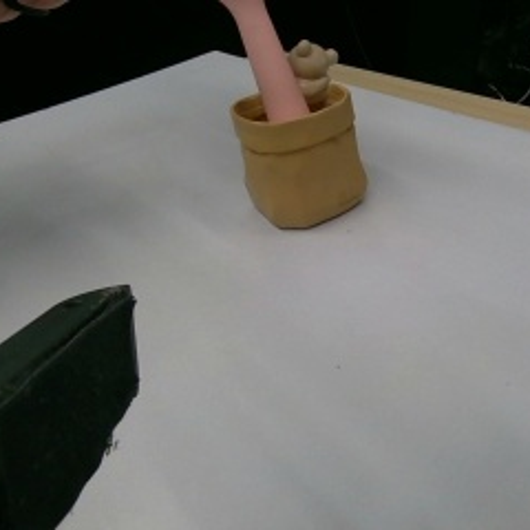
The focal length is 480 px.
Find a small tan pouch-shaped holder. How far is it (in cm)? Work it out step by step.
Position in the image: (305, 173)
Edge pixels: (246, 167), (357, 146)
Apparent span = √((357 - 246)² + (167 - 146)²) = 113 px
Actual span ≈ 7.3 cm
Depth = focal length × actual span / apparent span = 480 × 7.3 / 113 = 31.0 cm
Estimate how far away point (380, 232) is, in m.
0.314
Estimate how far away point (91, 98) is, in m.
0.583
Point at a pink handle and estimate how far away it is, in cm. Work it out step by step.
Position in the image: (283, 98)
Edge pixels: (251, 63), (283, 50)
Apparent span = √((283 - 251)² + (63 - 50)²) = 35 px
Actual span ≈ 2.2 cm
Depth = focal length × actual span / apparent span = 480 × 2.2 / 35 = 30.2 cm
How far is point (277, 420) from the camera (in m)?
0.216
